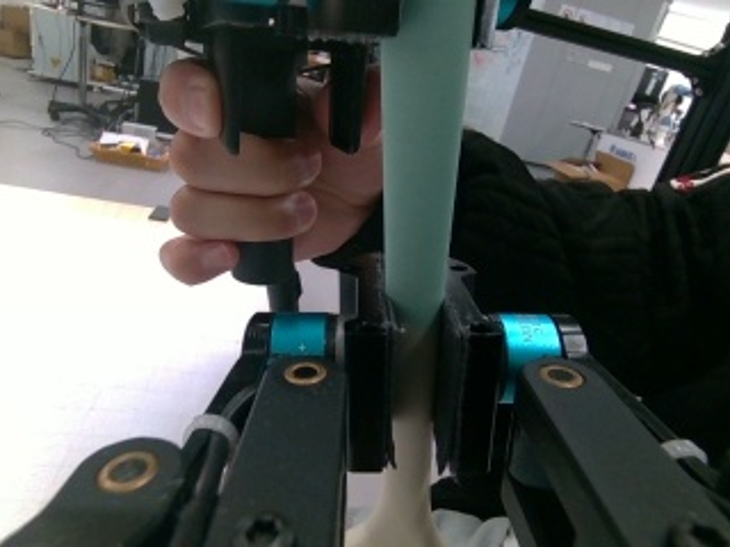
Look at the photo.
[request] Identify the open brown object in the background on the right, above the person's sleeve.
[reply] It looks like an open cardboard box.
[request] Let me know the depth of pixel (x=370, y=92).
[reply] 5.8 inches
[request] The spatula seen at (x=425, y=172) is how far from the camera?
[reply] 3.0 inches
[request] Quick one: pixel (x=160, y=338) nearer the lens than pixel (x=530, y=493)?
[reply] no
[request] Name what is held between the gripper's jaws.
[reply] A utensil with a mint green handle
[request] Please report the distance between the lens and pixel (x=359, y=197).
[reply] 8.3 inches
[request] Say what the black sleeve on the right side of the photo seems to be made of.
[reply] The black sleeve seems to be made of fabric.
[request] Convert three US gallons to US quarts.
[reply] 12 quarts
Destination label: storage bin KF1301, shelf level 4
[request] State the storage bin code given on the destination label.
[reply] The storage bin code is KF1301.
